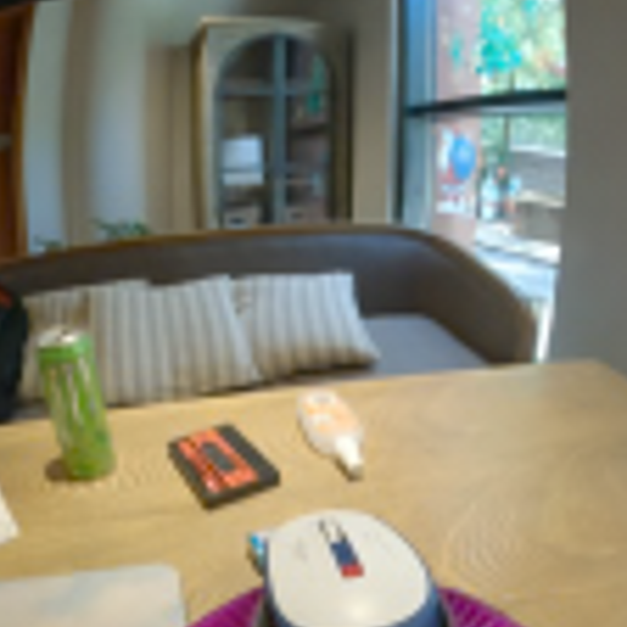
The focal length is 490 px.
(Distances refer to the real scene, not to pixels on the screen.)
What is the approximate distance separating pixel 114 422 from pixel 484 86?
203.3cm

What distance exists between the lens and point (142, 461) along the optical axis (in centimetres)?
50.6

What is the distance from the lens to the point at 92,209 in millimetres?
2742

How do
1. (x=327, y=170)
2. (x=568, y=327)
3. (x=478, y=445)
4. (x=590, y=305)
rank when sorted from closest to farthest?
(x=478, y=445) < (x=590, y=305) < (x=568, y=327) < (x=327, y=170)

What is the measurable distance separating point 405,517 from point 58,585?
1.036 feet

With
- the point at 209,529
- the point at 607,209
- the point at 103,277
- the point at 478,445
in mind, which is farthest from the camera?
the point at 103,277

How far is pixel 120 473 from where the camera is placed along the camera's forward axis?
0.48m

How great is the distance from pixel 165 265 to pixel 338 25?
2.12 metres

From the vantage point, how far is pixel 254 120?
8.850ft

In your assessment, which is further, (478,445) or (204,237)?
(204,237)

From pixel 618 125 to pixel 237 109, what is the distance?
2.08 metres

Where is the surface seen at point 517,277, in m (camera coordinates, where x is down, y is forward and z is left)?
(-0.171, 1.851, -0.810)

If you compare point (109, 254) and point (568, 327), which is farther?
point (109, 254)

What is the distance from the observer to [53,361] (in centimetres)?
43.1

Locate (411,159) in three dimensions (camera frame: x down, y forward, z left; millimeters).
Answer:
(-825, 2458, -495)

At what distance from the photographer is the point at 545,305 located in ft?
5.43

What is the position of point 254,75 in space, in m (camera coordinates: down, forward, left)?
(-1.397, 2.586, 0.349)

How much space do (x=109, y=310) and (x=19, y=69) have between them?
2.35 metres

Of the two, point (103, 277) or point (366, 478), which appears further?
point (103, 277)

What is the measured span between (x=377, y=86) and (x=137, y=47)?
149.3cm

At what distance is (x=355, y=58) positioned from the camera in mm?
2667

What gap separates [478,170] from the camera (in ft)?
6.75

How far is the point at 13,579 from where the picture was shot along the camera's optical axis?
31.9 cm
